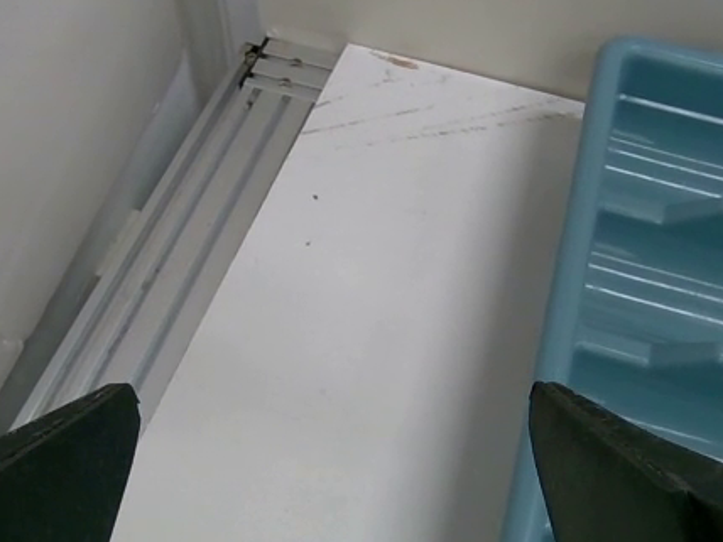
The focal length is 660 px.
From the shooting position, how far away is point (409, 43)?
0.637m

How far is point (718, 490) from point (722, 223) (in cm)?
43.8

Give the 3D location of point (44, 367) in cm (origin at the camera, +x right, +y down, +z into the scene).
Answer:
(-24.2, 7.3, 49.5)

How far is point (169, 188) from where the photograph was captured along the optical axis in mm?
583

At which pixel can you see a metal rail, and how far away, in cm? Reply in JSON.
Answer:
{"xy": [173, 274], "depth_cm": 51.9}

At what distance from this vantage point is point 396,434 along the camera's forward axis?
1.423 ft

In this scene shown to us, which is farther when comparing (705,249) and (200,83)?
(200,83)

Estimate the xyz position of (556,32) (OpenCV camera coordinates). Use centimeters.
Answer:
(16.7, -20.4, 58.5)

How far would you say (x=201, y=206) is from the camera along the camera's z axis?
0.558 m

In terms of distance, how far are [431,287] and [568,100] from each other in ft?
0.822

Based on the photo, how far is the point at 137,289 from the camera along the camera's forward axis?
51.4 centimetres

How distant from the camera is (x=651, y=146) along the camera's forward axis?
1.793ft

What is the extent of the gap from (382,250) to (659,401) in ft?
0.735

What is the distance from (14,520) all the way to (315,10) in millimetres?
617

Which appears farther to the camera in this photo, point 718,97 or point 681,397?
point 718,97

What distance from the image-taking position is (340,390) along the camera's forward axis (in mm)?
450

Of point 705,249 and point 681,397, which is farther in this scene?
point 705,249

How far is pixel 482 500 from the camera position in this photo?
0.411m
